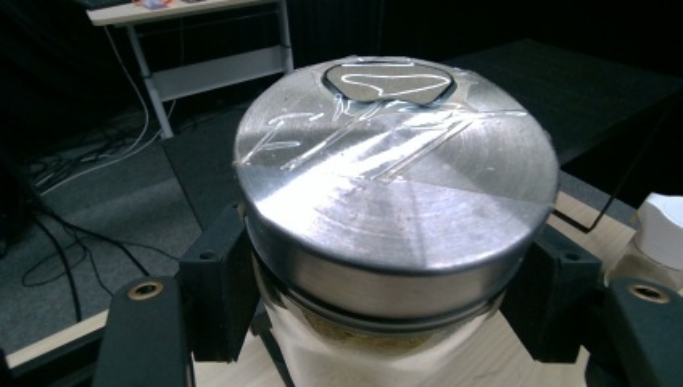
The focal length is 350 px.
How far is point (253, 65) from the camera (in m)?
1.855
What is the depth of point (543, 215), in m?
0.059
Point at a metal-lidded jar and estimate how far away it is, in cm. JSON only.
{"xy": [397, 160], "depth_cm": 6.5}
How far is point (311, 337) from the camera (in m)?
0.071
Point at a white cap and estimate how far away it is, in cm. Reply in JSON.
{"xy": [658, 239], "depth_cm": 33.5}
